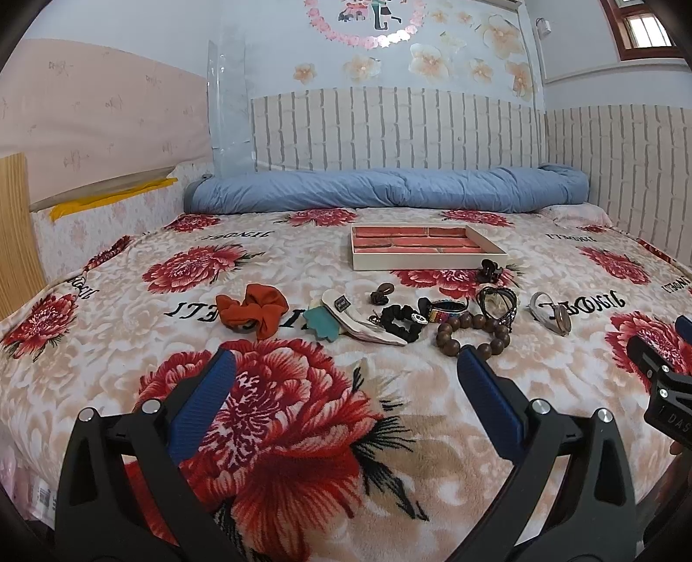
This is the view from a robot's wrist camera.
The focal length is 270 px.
[INFO] pixel x=215, y=453 → the black scrunchie at pixel x=399, y=322 length (inches): 11.1
[INFO] pixel x=197, y=398 camera distance (inches): 3.0
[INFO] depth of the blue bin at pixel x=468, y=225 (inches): No blue bin visible
[INFO] orange scrunchie pixel: x=254, y=309
[INFO] 3D distance between pixel x=387, y=502 and pixel x=476, y=461 (inches): 3.0
[INFO] rolled blue duvet (x, y): x=389, y=193
